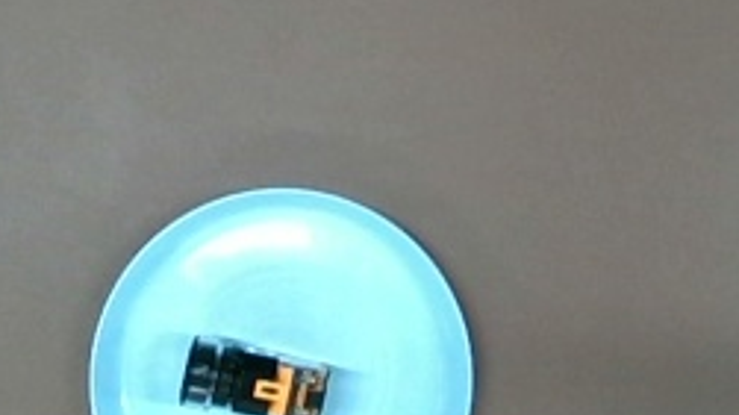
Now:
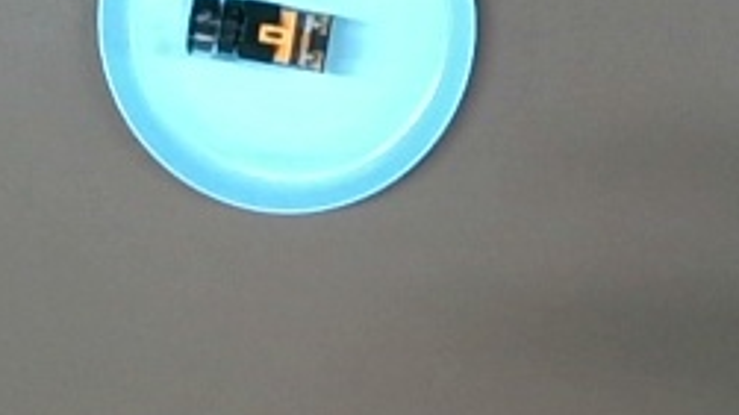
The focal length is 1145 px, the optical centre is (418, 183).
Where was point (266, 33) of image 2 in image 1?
[262, 389]
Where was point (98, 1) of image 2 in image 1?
[92, 344]
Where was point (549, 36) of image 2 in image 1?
[545, 392]
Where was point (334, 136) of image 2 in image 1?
out of view
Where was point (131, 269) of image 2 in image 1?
out of view
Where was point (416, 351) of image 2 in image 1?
out of view
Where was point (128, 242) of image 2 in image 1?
out of view
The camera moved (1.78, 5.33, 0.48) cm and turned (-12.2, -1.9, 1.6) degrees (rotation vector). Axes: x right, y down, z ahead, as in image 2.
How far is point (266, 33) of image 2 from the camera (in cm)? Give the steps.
Same point in image 1: (262, 389)
Lens distortion: small
Corrected for the turn = (262, 389) rotated by (12.2, 1.9, -1.6) degrees = (305, 146)
Disparity in y = 146 - 33 = 113 px
Pixels from centre = 146 - 183 = -37 px
Depth = (focal length · move down - pixels from centre · move ahead) / disparity = (1145 · 5.33 - (-37) · 0.48) / 113 = (6102.85 - (-17.76)) / 113 = 6120.61 / 113 = 54.2 cm
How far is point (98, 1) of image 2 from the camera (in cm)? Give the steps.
Same point in image 1: (92, 344)
Lens distortion: small
Corrected for the turn = (92, 344) rotated by (12.2, 1.9, -1.6) degrees = (136, 107)
Disparity in y = 107 - 1 = 106 px
Pixels from centre = 107 - 183 = -76 px
Depth = (focal length · move down - pixels from centre · move ahead) / disparity = (1145 · 5.33 - (-76) · 0.48) / 106 = (6102.85 - (-36.48)) / 106 = 6139.33 / 106 = 57.9 cm
